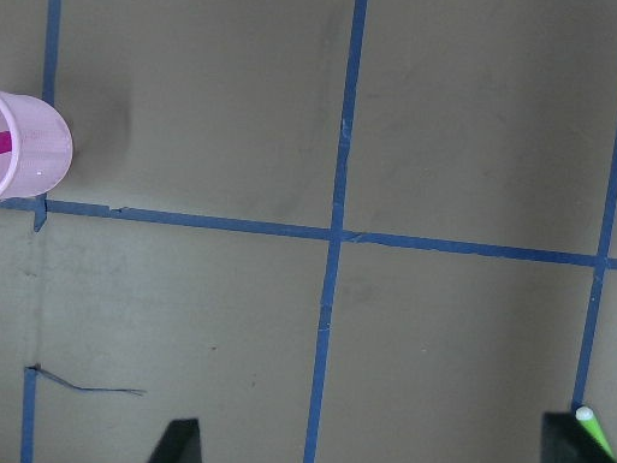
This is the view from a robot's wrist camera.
**How far is the spot at pixel column 374, row 344 from the spot at pixel column 420, row 91? Give it in cm. Just the number.**
22.2

**Say how far the spot at pixel column 313, row 196 is from the spot at pixel column 478, row 95. Give it in cm. Just the number.**
16.4

**Find the depth of the spot at pixel column 381, row 384. Give it in cm. Just the number.**
49.9

**Please estimate how far the spot at pixel column 307, row 207 lies from the spot at pixel column 381, row 384. Give it in cm. Just the number.**
17.2

**camera to the spot at pixel column 229, row 245 distance pls
Give it in cm. Just the number.**
47.9

